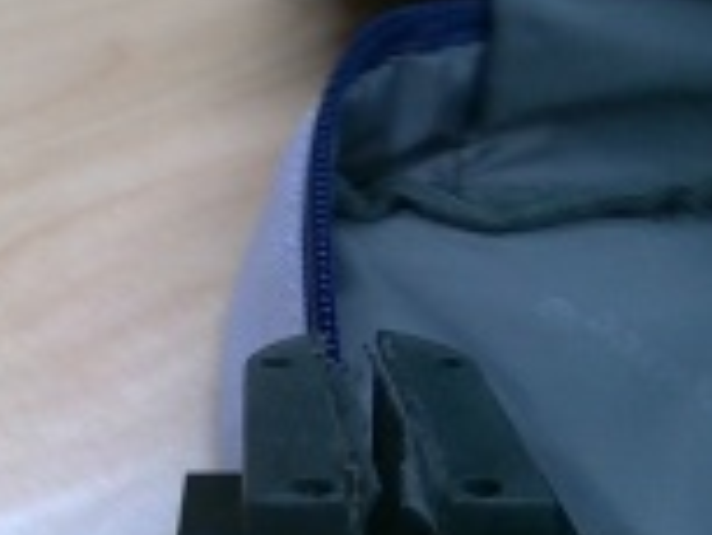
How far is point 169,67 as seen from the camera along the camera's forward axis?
20.6cm

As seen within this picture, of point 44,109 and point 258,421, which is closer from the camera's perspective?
point 258,421

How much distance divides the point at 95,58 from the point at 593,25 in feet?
0.317

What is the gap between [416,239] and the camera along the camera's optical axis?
0.614 feet

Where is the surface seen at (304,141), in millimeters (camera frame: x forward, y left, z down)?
(173, 9, -21)

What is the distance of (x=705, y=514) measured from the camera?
0.149 meters

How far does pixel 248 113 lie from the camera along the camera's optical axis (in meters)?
0.200

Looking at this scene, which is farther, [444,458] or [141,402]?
[141,402]

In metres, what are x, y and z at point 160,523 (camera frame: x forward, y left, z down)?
(0.140, 0.028, 0.036)

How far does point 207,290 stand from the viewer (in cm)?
16.9

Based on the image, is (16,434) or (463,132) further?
(463,132)

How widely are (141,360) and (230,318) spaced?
0.64 inches

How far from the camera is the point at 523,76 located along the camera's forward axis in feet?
0.650

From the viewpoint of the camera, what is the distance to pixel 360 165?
0.192m

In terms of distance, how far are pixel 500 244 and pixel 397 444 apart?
0.102 meters

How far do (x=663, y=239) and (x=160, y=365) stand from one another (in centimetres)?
9.7

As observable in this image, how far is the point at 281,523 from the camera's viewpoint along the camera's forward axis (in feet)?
0.252
